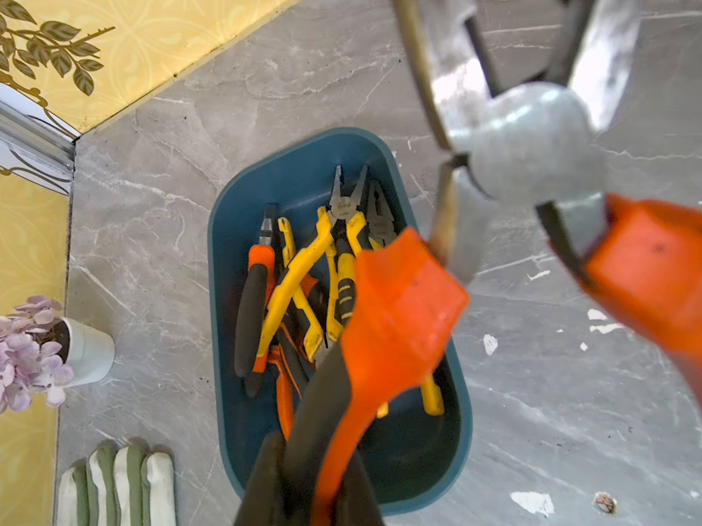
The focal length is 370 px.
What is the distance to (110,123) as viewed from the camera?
0.511m

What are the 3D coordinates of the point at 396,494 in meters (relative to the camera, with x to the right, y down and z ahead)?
(0.024, 0.123, 0.220)

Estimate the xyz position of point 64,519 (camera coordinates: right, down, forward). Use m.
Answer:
(-0.275, 0.231, 0.326)

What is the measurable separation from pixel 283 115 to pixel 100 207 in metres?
0.285

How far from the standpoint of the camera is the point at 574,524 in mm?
241

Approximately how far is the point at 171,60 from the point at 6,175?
11.07 inches

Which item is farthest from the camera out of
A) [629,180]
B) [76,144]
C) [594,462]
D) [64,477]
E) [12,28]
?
[76,144]

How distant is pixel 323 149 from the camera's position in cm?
30.0

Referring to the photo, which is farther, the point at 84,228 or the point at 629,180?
the point at 84,228

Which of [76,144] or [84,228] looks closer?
[84,228]

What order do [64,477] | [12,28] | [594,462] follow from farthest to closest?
[12,28]
[64,477]
[594,462]

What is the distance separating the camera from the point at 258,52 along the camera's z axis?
435 mm

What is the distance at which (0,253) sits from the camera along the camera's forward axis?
42.4 cm

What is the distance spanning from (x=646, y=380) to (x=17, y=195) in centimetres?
70.6

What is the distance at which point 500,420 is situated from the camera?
0.866 ft

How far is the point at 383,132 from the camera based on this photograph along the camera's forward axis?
1.147ft

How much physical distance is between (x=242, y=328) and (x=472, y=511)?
0.609 feet

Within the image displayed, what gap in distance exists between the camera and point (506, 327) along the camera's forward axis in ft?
0.911

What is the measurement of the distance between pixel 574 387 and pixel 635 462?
0.044m

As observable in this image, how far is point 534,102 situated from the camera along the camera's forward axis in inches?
2.27

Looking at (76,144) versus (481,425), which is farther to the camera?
(76,144)

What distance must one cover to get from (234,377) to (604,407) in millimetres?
240

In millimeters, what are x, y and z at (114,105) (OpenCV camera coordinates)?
(-367, -230, 513)
